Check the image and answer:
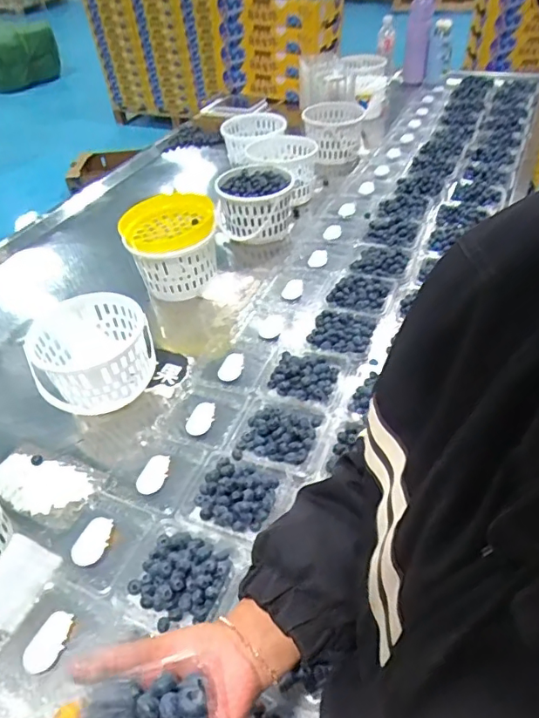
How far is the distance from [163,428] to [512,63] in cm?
211.8

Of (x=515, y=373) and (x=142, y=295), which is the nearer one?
(x=515, y=373)

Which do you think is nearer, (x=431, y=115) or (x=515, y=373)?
(x=515, y=373)

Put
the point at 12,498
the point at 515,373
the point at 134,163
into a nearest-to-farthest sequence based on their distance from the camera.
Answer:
1. the point at 515,373
2. the point at 12,498
3. the point at 134,163

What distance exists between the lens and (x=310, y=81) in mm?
1690

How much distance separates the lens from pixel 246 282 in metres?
1.040

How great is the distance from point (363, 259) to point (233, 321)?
305 millimetres

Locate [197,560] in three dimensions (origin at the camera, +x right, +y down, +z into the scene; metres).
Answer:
(-0.083, 0.232, 0.579)

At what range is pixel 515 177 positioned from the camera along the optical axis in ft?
4.237

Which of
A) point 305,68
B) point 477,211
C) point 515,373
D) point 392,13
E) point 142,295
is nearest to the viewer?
point 515,373

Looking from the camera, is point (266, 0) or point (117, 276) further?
point (266, 0)

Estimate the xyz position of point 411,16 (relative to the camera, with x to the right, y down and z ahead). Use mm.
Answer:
(607, -1465, 2152)

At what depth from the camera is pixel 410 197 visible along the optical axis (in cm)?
122.9

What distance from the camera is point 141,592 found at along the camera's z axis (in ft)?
1.876

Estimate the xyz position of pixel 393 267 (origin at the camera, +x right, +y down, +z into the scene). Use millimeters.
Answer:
(245, -180, 992)

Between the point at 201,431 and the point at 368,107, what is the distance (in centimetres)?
143.7

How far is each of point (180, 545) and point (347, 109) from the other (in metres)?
1.564

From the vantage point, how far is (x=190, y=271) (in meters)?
0.956

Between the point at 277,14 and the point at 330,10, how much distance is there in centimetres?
23.8

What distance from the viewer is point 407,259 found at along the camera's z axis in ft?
3.346

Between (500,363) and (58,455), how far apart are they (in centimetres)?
69.6

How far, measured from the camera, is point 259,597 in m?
0.364

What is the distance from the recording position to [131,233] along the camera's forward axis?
1.008 metres
